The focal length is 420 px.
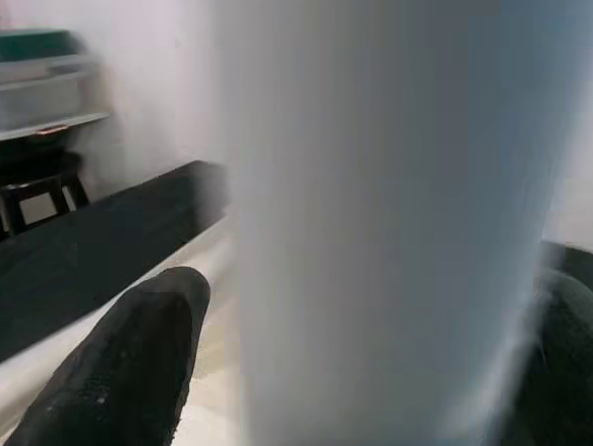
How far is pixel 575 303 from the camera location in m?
0.07

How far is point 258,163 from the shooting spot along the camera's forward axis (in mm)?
65

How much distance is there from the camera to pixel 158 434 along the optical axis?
0.07 meters

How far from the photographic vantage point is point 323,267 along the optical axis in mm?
66

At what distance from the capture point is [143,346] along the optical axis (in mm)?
69

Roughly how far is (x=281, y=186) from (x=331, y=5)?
26mm

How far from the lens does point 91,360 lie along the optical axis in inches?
2.50

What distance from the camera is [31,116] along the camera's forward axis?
877mm

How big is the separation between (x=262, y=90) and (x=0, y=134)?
998 millimetres

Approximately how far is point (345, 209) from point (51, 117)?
101.8 centimetres

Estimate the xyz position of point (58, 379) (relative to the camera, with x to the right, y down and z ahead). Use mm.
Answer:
(-35, 23, 63)

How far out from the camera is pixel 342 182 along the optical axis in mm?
60

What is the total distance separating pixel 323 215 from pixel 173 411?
0.04 meters

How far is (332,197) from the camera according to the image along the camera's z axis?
6.1 cm

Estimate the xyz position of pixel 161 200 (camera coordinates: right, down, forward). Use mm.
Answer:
(-253, -41, 791)

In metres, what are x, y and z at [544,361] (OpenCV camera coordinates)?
(0.044, 0.024, 0.072)

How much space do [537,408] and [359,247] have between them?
0.05 m

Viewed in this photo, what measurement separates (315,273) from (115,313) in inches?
1.44
